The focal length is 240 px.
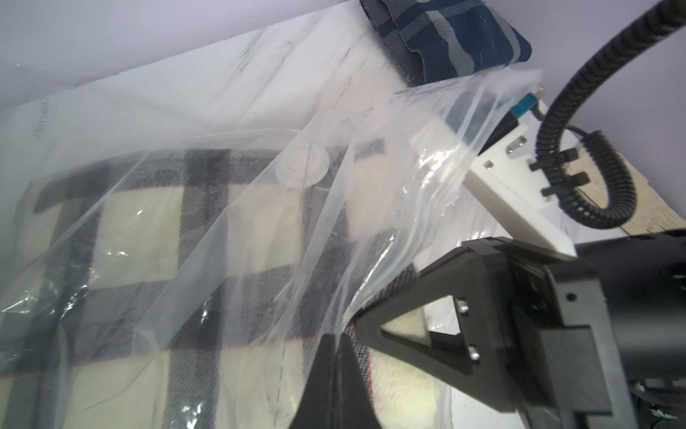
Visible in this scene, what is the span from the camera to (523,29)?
1.818 ft

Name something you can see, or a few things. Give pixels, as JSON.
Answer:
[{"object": "slippery clear bag", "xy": [370, 222]}]

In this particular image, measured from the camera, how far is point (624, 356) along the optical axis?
9.1 cm

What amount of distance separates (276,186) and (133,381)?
184 mm

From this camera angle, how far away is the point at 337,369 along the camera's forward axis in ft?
0.24

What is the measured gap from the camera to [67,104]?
0.34 m

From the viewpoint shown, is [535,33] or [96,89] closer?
[96,89]

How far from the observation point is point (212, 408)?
7.26 inches

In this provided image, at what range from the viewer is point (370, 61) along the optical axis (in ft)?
1.48

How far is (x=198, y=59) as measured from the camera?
1.288 ft

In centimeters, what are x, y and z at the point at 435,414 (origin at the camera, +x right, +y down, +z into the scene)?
(6.5, 13.0, 16.4)

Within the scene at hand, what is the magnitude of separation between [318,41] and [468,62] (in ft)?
0.88

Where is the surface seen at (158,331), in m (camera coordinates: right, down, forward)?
(-0.147, 0.092, 0.195)

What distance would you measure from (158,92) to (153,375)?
36.1 centimetres

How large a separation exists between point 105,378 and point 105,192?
0.15 meters

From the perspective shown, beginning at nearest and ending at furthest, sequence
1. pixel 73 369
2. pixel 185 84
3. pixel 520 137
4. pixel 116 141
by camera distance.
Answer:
pixel 520 137 < pixel 73 369 < pixel 116 141 < pixel 185 84

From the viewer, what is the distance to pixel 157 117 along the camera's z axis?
35.1 centimetres

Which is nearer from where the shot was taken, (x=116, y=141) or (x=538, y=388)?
(x=538, y=388)
